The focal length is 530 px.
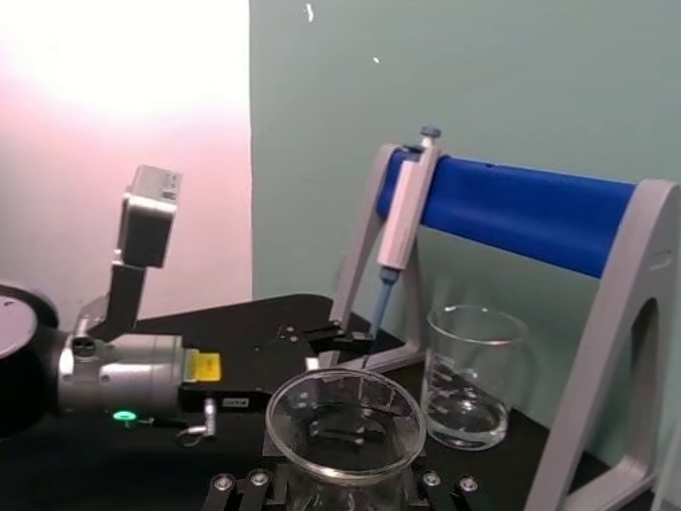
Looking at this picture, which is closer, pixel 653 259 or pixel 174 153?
pixel 653 259

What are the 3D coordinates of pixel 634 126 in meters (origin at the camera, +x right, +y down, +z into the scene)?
(0.243, -0.106, 0.449)

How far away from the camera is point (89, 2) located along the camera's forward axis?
85.5cm

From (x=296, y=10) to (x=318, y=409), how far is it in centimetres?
82.3

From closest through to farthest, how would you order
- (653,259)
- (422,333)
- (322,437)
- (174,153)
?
(322,437)
(653,259)
(422,333)
(174,153)

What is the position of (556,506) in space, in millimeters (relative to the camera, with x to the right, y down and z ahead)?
(154, 179, 376)

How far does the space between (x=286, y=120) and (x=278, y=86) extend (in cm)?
6.4

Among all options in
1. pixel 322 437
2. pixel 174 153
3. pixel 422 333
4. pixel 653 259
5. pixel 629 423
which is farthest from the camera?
pixel 174 153

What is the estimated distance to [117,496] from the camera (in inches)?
16.18

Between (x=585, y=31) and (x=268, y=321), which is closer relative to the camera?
(x=585, y=31)

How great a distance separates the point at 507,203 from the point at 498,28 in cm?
21.6

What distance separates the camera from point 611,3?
45.4 centimetres

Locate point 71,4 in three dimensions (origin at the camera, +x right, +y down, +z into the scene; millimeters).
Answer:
(-437, -407, 843)

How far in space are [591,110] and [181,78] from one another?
0.732 metres

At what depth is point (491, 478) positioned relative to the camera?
0.469m

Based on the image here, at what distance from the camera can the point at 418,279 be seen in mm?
637

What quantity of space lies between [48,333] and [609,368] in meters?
0.376

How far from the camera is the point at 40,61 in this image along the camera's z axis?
0.844m

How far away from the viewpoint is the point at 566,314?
522mm

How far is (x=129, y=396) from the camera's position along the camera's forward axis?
33.1 cm

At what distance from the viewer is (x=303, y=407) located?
0.171 meters

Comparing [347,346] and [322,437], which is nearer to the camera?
[322,437]

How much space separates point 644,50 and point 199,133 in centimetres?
77.1
